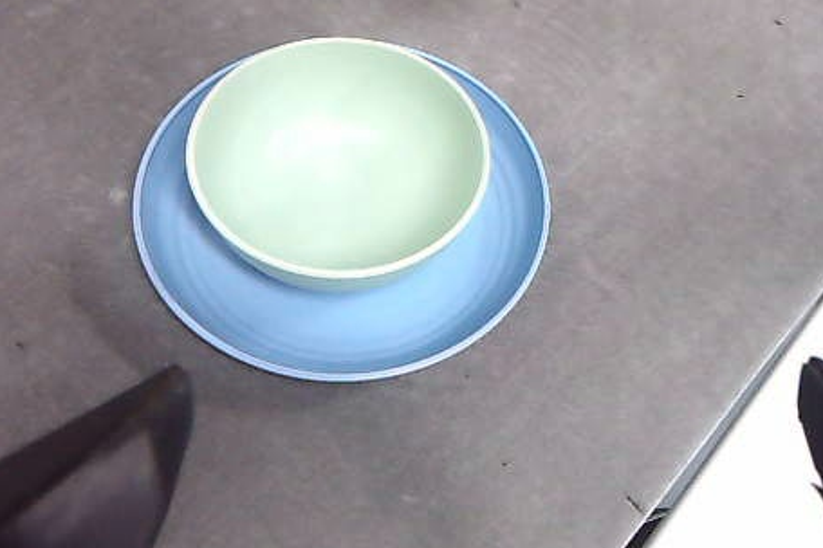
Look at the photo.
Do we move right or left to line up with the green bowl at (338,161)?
Confirmed: left.
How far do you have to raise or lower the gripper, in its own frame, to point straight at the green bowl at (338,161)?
Move the gripper 6.7 centimeters down.
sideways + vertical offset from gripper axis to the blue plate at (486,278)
It's 0.7 centimeters left and 11.3 centimeters down.
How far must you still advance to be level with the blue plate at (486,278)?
I'd say 26.0 centimeters.
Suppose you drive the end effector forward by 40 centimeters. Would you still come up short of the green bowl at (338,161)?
no
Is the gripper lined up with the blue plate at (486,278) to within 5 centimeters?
no
